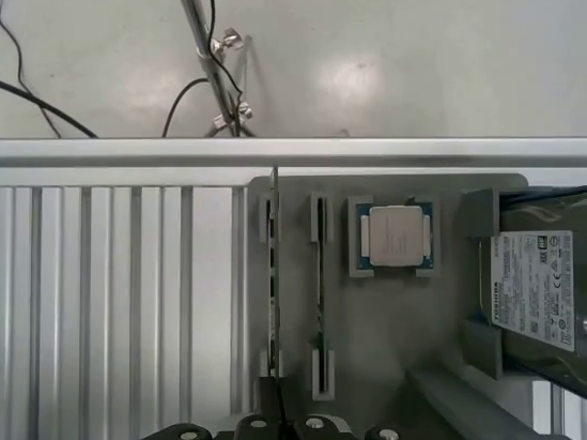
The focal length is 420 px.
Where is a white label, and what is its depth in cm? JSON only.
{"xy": [530, 260], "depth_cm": 24.1}
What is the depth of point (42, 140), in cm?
33.0
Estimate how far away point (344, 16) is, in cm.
119.3
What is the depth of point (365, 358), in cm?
31.1
